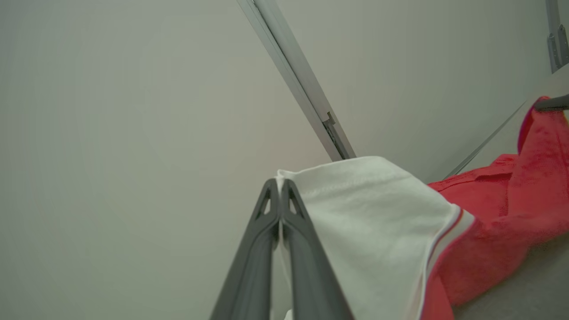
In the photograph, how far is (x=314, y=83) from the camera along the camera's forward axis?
19.80 inches

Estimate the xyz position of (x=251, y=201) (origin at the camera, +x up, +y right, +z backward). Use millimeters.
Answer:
(-70, -76, -500)

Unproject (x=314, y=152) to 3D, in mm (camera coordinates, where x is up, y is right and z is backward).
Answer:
(45, 73, -532)

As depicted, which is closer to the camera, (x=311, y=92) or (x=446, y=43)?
(x=311, y=92)

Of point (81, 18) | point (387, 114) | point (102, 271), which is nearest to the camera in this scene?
point (81, 18)

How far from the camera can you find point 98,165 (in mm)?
394

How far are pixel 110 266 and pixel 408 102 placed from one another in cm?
81.2

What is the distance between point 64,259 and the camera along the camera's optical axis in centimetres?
39.7

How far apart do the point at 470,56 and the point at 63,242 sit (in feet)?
3.703

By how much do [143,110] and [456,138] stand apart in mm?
857

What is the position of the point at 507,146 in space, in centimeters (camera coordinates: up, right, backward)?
(4.5, 40.6, -37.6)

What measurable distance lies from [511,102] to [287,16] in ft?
2.783

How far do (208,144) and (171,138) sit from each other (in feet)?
0.234

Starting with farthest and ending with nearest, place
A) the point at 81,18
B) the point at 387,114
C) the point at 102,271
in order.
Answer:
1. the point at 387,114
2. the point at 102,271
3. the point at 81,18

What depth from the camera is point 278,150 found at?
19.82 inches

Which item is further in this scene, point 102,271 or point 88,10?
point 102,271

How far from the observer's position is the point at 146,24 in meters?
0.382

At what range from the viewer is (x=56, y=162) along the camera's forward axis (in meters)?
0.371

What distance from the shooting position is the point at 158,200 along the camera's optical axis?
0.438 metres

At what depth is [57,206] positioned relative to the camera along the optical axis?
38.1 cm

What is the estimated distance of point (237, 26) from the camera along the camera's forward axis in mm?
432

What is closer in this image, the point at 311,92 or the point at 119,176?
the point at 119,176

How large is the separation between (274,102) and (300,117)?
7.1 centimetres
